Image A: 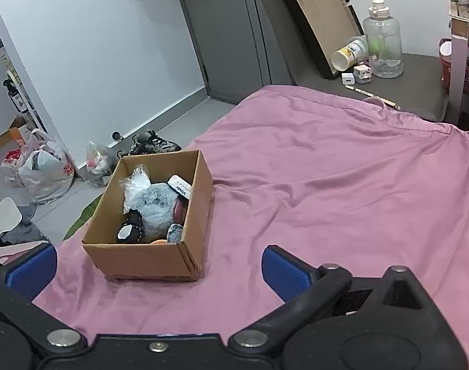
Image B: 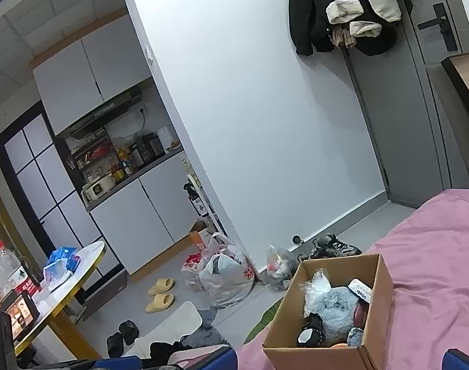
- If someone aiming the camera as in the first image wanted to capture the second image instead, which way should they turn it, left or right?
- left
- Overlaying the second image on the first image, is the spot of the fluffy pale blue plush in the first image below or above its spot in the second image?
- above
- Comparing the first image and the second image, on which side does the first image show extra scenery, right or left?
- right
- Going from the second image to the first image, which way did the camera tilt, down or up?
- down
